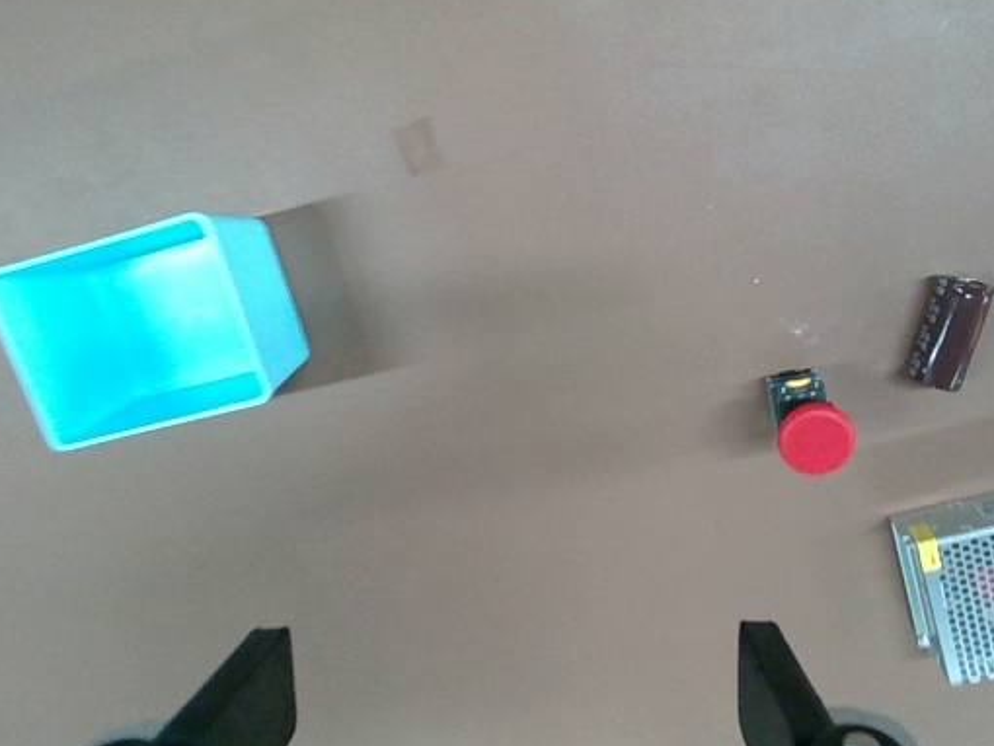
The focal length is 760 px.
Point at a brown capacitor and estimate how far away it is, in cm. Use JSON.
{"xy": [957, 300], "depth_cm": 40.8}
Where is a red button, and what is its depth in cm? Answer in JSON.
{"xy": [815, 435], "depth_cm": 38.3}
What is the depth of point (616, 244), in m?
0.443
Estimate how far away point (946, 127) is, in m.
0.408
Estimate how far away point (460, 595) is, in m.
0.514
